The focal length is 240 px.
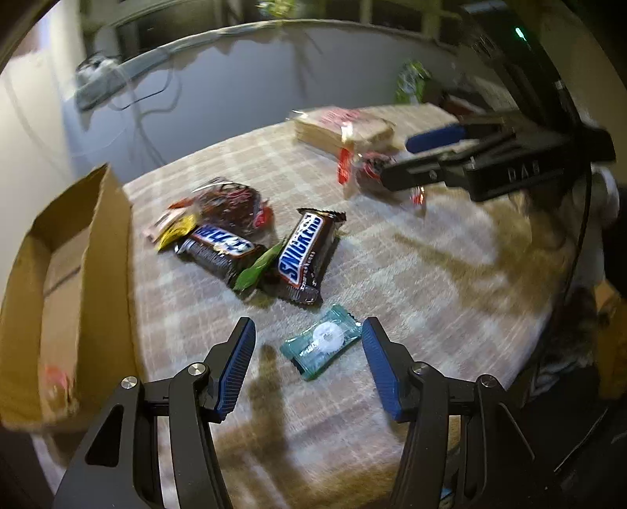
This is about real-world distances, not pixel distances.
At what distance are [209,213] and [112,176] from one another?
14.1 cm

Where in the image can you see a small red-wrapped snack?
[54,378]

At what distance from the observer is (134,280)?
168 millimetres

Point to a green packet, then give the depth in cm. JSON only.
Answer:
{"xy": [412, 80], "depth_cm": 66.6}

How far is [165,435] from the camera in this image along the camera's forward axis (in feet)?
0.327

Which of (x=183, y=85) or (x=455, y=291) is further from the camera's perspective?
(x=183, y=85)

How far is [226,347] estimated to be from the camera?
3.63 inches

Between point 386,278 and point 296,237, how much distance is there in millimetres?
69

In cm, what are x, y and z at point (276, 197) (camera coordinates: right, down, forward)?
(-3.1, -6.0, 22.1)

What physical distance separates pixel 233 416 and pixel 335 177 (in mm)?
225

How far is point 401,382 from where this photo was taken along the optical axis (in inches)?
2.70

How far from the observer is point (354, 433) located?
106mm

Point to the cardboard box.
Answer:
(66, 274)

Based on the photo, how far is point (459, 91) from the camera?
80.6cm

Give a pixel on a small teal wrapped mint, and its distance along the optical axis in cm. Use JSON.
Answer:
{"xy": [321, 342], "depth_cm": 13.4}

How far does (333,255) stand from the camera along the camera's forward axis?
17.8cm

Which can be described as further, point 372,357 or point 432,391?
point 372,357

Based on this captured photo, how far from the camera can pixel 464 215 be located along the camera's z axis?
0.202m

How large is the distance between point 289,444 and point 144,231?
0.220 metres

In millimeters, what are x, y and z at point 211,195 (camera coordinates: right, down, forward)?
(-76, -51, 174)

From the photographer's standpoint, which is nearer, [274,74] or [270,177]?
[270,177]
